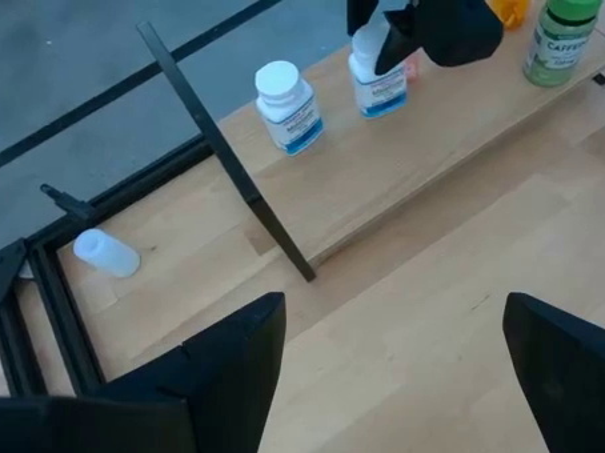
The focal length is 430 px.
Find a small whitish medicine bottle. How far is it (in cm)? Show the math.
Location: (287, 104)
Endpoints: (267, 64), (307, 144)
Apparent size = √((307 - 267)² + (144 - 64)²) = 89 px
True size ≈ 8.4 cm
Distance = focal length · true size / apparent size = 430 · 8.4 / 89 = 40.6 cm
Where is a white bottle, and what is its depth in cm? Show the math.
Location: (97, 247)
Endpoints: (77, 238), (136, 267)
Apparent size = √((136 - 77)² + (267 - 238)²) = 66 px
True size ≈ 6.4 cm
Distance = focal length · true size / apparent size = 430 · 6.4 / 66 = 41.7 cm
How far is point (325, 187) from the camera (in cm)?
42.4
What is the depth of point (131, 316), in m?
0.450
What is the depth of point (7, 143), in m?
1.713
